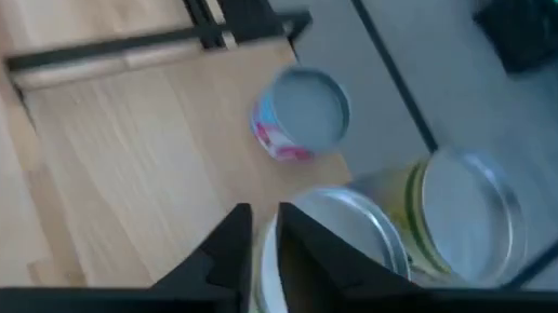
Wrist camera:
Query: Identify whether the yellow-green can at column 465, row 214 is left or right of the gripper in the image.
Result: right
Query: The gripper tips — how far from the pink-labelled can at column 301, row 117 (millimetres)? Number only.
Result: 129
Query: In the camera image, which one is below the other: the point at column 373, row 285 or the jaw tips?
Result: the point at column 373, row 285
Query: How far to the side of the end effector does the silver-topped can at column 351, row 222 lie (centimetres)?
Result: right: 3.6
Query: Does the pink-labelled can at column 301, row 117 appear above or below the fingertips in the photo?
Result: above
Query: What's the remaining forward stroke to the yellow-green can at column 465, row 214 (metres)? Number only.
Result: 0.052
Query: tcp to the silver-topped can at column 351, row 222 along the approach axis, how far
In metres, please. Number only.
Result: 0.020
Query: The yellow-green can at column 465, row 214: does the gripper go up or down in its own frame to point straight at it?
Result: down
